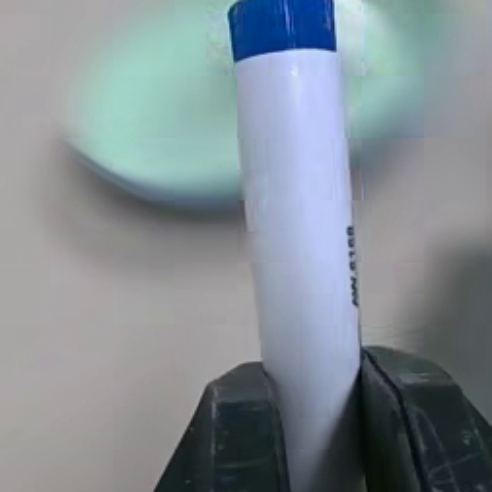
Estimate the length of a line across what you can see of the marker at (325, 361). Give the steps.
True size ≈ 1.2 cm
Endpoints: (264, 367), (359, 359)
Apparent size = sqrt((359 - 264)^2 + (367 - 359)^2) = 95 px
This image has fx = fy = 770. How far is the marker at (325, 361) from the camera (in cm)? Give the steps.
Distance = focal length * true size / apparent size = 770 * 1.2 / 95 = 9.7 cm
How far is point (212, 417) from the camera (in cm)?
8.0
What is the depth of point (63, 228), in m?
0.35
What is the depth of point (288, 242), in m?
0.10
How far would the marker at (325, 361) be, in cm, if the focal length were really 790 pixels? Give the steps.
Distance = focal length * true size / apparent size = 790 * 1.2 / 95 = 10.0 cm
